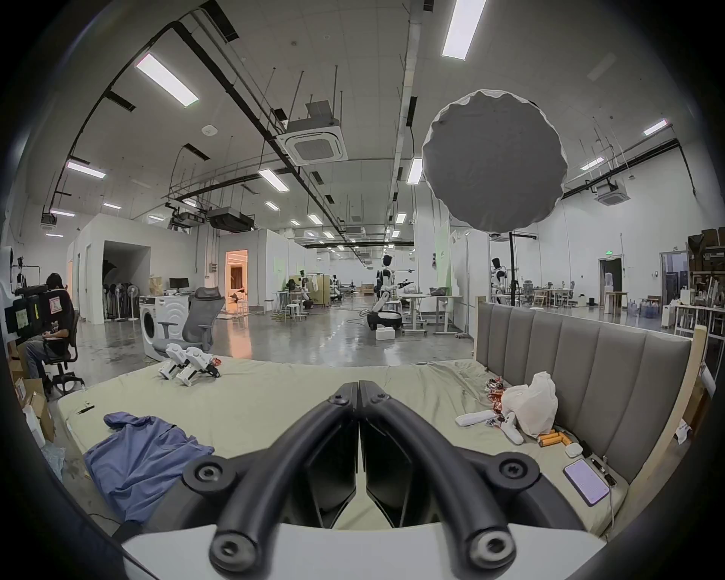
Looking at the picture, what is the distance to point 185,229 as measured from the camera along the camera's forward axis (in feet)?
19.772

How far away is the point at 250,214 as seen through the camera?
276.07 inches

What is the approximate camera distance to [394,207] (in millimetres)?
7484

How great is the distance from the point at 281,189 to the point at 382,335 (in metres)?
4.238

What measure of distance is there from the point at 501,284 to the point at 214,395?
216.48 inches

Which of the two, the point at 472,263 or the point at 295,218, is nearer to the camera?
the point at 472,263

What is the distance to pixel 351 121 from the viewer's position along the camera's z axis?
446.2 centimetres

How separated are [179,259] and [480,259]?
28.280 feet

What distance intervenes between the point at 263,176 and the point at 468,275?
470.7 cm

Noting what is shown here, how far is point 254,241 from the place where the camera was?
7034 mm

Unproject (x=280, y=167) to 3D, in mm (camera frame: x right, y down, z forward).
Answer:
(-2163, -3228, 4802)

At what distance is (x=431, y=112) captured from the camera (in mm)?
3848

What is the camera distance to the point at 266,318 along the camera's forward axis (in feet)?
19.351

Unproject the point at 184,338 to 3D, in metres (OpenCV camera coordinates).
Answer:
(-1.950, 0.519, 1.773)

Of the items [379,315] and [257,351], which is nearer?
[257,351]

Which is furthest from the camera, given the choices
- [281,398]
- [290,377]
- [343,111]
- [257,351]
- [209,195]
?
[209,195]

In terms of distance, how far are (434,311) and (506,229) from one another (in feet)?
14.276

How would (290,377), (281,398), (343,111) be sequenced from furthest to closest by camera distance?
(343,111), (290,377), (281,398)

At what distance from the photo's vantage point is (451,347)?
9.717ft

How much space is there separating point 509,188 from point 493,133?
12.37 inches

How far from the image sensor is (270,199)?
730.9 centimetres

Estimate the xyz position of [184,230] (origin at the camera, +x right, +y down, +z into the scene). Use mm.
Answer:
(-6574, -2200, 5944)

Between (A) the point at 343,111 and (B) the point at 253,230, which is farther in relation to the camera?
(B) the point at 253,230
